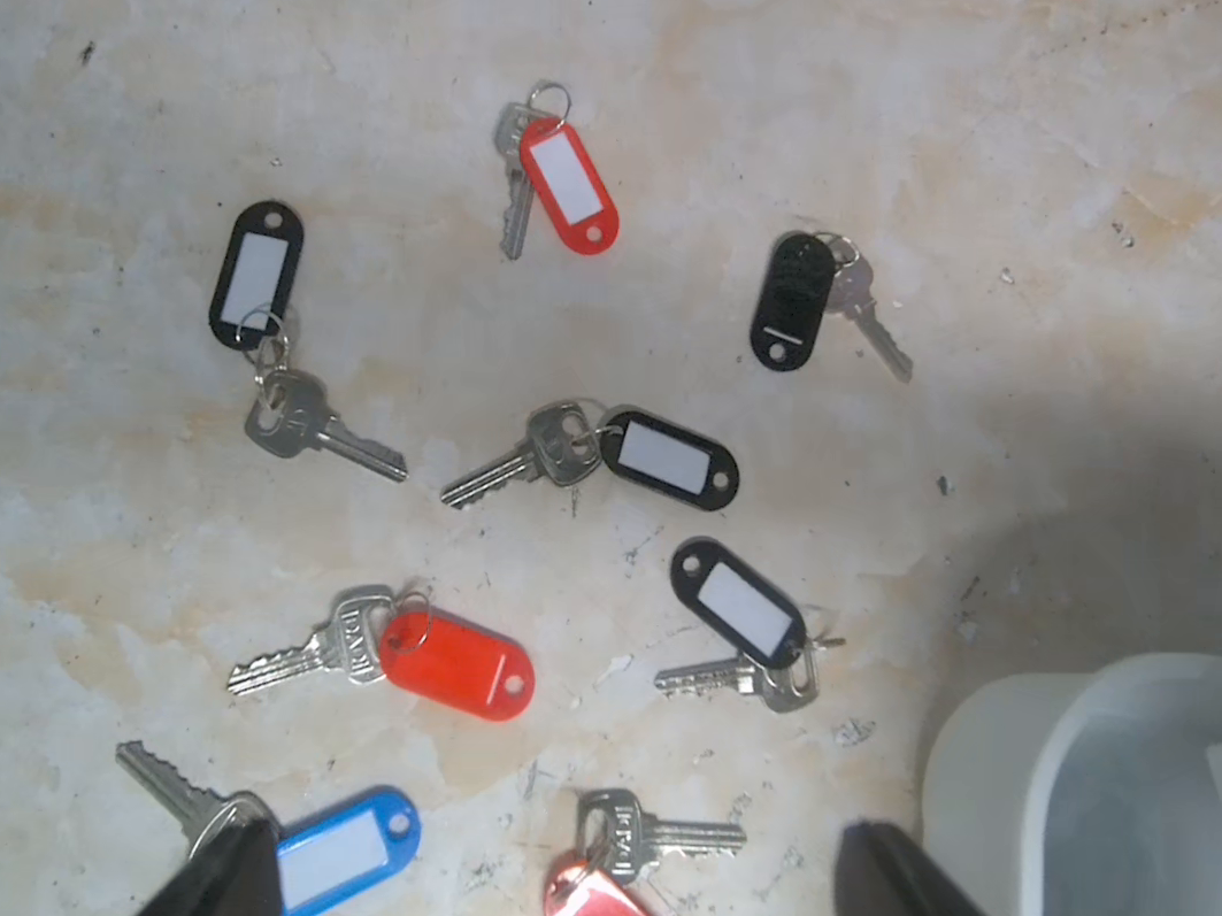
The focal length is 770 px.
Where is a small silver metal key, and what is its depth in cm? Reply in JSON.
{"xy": [558, 453], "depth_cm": 25.2}
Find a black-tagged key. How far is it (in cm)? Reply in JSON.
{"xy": [665, 458], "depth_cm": 25.5}
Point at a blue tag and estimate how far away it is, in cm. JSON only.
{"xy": [351, 845], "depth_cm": 22.2}
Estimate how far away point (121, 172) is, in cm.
25.3
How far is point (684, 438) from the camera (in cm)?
25.5
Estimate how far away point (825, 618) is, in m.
0.254
